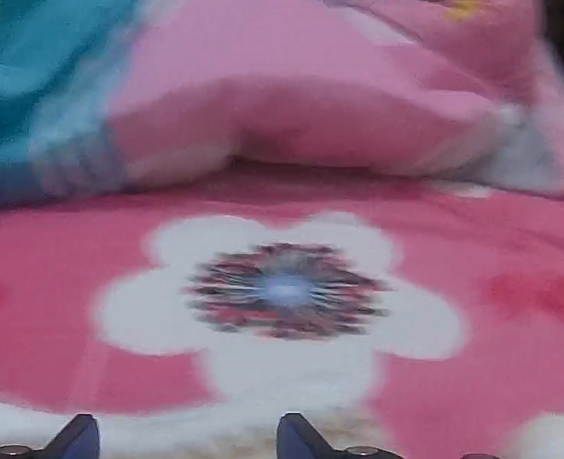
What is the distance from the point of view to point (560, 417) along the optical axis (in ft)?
0.669

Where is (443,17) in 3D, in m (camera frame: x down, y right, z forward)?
(-0.265, 0.207, 0.622)

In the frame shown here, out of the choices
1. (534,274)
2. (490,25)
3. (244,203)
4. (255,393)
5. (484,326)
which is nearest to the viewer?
(255,393)

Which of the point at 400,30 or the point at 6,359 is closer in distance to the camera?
the point at 6,359

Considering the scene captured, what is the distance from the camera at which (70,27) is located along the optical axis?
527 mm

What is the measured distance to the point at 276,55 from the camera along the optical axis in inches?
18.97

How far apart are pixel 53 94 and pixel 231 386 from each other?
1.143ft

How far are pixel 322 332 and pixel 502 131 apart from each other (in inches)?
15.82

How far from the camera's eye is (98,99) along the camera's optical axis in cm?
46.1

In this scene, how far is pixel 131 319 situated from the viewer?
33.4 centimetres

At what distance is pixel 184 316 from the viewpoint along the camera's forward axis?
0.339 metres

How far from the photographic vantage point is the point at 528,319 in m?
0.354

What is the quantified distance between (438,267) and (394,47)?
286 mm

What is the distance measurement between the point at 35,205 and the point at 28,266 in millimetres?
105

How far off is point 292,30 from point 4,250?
0.348 metres

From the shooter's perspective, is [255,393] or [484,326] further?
[484,326]

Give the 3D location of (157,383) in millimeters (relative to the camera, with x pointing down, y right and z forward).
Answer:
(83, -67, 279)

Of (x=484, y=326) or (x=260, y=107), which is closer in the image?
(x=484, y=326)

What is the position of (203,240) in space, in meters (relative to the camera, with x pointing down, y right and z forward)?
(0.008, -0.063, 0.431)

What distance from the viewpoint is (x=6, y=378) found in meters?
0.270

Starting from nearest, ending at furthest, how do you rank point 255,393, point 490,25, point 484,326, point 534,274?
point 255,393 < point 484,326 < point 534,274 < point 490,25

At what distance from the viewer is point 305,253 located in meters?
0.420

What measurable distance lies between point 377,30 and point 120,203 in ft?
1.168
